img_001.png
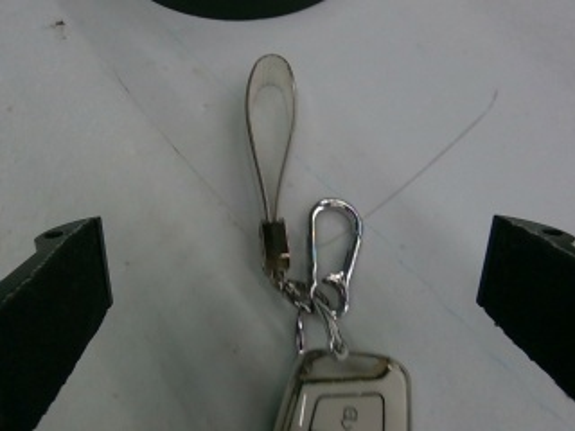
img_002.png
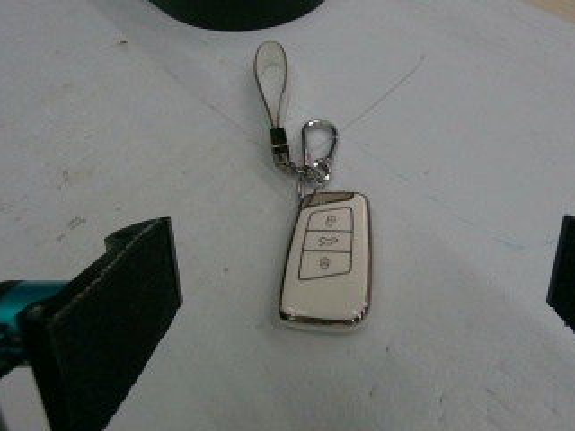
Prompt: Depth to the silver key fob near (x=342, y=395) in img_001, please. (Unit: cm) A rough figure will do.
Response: 12 cm

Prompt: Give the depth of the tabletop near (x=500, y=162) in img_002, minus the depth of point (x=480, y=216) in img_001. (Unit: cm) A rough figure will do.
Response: 5 cm

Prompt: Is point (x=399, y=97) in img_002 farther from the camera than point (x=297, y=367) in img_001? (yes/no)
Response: Yes

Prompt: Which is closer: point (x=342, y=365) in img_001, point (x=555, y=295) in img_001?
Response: Point (x=555, y=295) in img_001

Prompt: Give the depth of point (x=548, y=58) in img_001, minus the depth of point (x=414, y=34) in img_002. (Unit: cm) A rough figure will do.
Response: -7 cm

